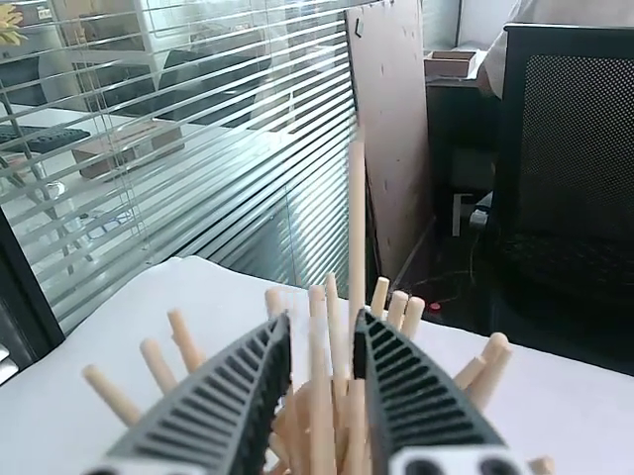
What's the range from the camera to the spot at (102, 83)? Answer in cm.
Estimated at 48.7 centimetres.

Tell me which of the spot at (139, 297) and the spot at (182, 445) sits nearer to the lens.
The spot at (182, 445), by the look of it.

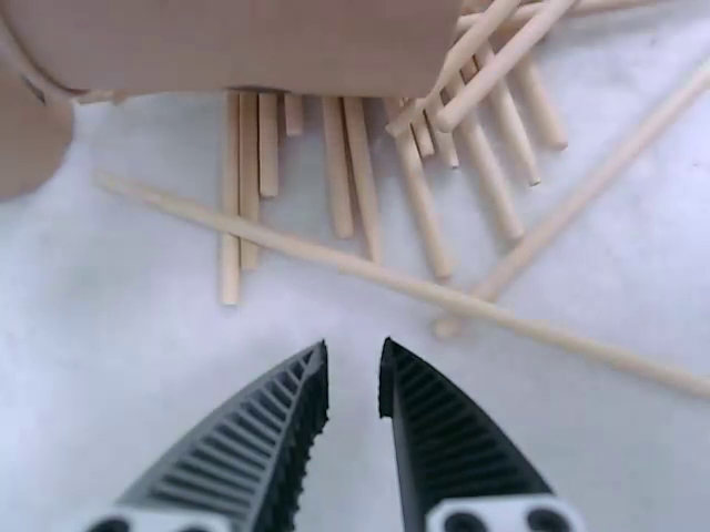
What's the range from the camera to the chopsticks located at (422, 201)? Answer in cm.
Estimated at 17.7 centimetres.

